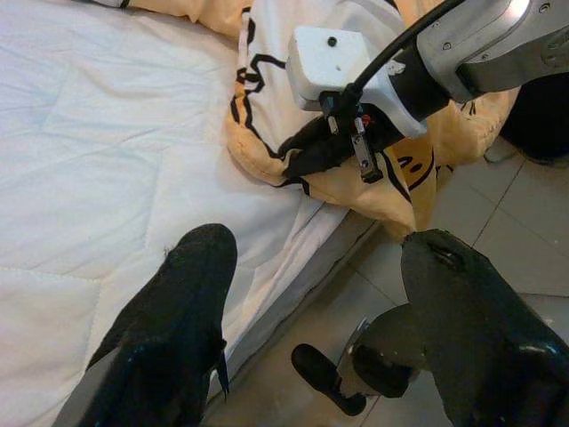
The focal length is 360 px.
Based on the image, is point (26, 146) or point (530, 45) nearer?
point (530, 45)

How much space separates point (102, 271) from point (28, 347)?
53mm

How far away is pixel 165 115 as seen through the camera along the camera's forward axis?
0.29 meters

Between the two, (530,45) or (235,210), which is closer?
(530,45)

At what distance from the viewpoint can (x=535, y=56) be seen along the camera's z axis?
0.18 metres

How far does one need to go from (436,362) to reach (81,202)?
23.5 centimetres

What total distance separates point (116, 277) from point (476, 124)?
1.453 feet

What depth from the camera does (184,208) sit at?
0.25 metres

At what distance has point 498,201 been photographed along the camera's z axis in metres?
1.11

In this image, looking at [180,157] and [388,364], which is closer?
[180,157]

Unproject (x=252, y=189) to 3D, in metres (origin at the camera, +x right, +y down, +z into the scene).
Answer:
(-0.027, -0.020, 0.278)

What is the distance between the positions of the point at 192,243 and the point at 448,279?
0.06 metres

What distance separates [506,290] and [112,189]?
0.24m

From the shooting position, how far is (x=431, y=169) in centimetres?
34.8

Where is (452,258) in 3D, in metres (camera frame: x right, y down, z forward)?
(0.037, 0.010, 0.081)

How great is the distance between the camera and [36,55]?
0.29m

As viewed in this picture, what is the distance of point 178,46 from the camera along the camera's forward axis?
330 mm

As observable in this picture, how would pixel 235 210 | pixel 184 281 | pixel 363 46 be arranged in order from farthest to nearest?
pixel 235 210 > pixel 363 46 > pixel 184 281

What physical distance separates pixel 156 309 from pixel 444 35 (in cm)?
21.1

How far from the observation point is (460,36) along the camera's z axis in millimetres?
195

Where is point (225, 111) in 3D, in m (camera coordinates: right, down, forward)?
(-0.053, -0.089, 0.309)

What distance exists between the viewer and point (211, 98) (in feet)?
1.03

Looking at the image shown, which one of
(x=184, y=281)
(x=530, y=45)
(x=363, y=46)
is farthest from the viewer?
(x=363, y=46)
